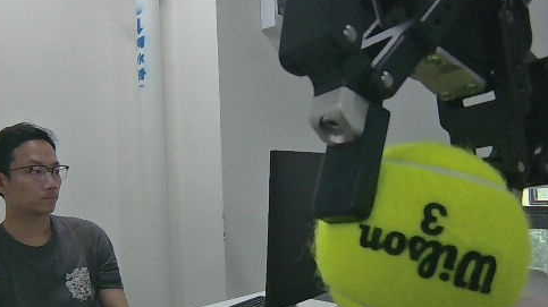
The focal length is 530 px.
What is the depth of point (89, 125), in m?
2.721
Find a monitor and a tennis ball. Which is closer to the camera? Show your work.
Monitor: at (294, 281), depth: about 109.2 cm
Tennis ball: at (430, 271), depth: about 17.2 cm
Compare the depths: 17.2 < 109.2
Answer: tennis ball
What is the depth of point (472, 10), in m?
0.201
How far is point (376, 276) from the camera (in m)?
0.177
